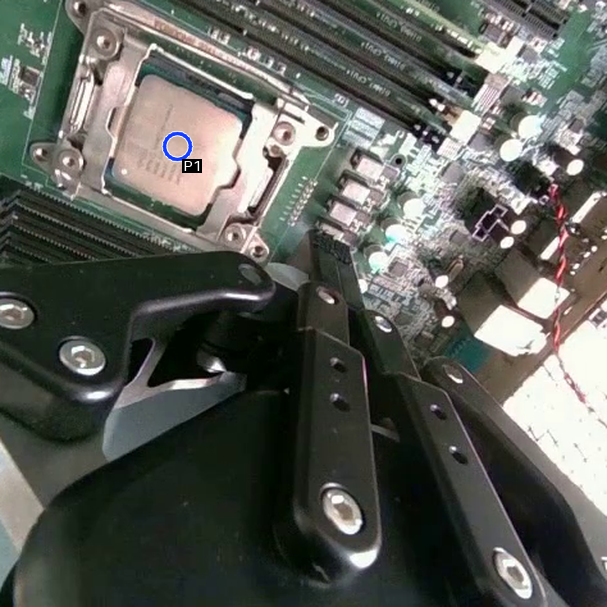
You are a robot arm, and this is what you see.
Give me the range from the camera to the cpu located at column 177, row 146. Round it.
7 inches
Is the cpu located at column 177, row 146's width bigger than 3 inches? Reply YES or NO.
NO
